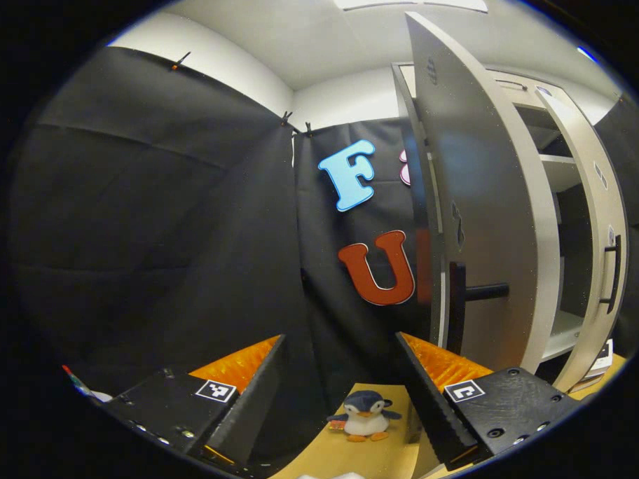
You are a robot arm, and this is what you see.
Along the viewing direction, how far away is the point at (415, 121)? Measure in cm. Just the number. 31.0
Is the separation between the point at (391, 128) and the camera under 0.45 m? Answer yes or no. no
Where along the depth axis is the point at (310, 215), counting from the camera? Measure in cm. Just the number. 100.4
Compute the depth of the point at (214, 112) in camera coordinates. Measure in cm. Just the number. 60.7
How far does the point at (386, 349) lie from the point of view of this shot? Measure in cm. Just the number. 85.7
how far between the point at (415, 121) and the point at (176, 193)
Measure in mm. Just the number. 627
